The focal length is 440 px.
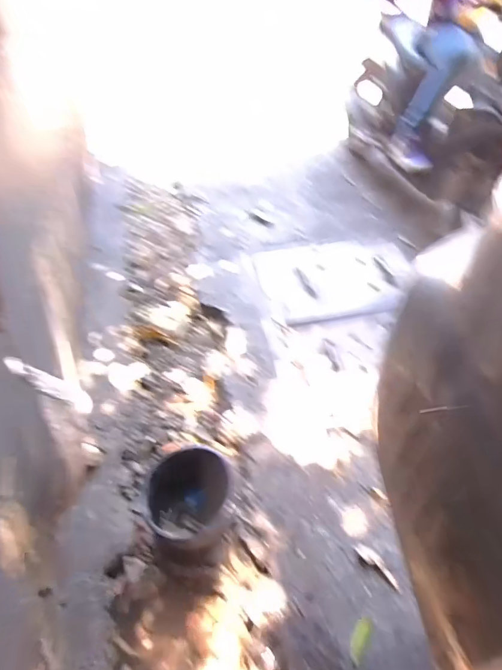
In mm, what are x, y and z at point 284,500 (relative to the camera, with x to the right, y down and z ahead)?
(106, 516, 1370)

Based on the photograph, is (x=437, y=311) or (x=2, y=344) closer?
(x=437, y=311)

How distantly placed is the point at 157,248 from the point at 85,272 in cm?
43.0

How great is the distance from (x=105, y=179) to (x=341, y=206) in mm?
1350

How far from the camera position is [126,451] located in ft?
4.81

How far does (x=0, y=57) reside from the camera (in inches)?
45.89

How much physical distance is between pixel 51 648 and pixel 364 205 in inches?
89.95

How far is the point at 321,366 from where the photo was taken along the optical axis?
5.675ft

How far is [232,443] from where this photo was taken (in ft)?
5.02

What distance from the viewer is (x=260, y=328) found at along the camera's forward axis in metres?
1.86

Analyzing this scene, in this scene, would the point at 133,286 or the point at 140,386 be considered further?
the point at 133,286

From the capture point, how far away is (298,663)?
3.567ft

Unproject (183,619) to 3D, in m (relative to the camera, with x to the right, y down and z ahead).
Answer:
(-0.185, 0.775, 1.192)

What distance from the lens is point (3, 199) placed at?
1.13m

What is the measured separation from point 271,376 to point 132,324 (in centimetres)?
66.7

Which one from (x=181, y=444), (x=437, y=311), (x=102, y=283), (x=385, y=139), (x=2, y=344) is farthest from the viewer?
(x=385, y=139)

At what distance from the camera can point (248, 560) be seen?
1250 mm

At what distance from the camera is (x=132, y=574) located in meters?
1.24

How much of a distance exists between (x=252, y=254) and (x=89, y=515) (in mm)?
1392

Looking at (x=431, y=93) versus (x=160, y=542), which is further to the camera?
(x=431, y=93)

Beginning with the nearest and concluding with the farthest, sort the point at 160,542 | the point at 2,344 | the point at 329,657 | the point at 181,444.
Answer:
the point at 2,344 → the point at 329,657 → the point at 160,542 → the point at 181,444

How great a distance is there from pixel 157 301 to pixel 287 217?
87.9cm

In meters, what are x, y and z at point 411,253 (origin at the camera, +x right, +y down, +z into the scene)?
(0.783, -0.397, 2.140)
